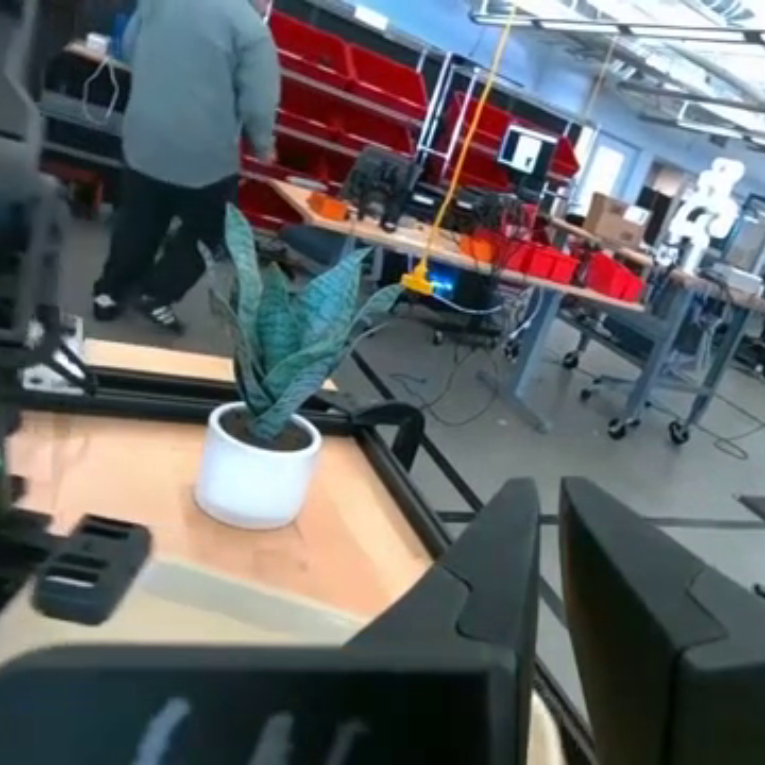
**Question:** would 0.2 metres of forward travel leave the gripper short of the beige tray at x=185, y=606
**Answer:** Yes.

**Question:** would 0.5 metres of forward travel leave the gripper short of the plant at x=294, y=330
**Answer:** No.

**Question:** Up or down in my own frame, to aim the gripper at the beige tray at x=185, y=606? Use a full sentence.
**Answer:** For pointing at the beige tray at x=185, y=606, the required vertical shift in the tool frame is down.

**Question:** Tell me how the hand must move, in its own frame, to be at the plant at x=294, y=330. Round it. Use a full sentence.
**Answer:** In the end effector's own frame, reaching the plant at x=294, y=330 takes a move of 15 centimetres to the left, 9 centimetres down and 41 centimetres forward.

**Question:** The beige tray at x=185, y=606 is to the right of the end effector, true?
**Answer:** No.

